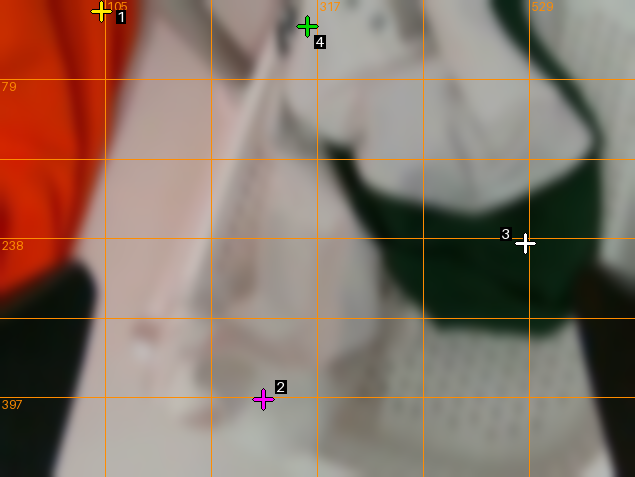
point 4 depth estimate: 446mm.
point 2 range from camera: 410mm.
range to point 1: 557mm.
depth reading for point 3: 435mm.
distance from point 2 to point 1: 299mm.
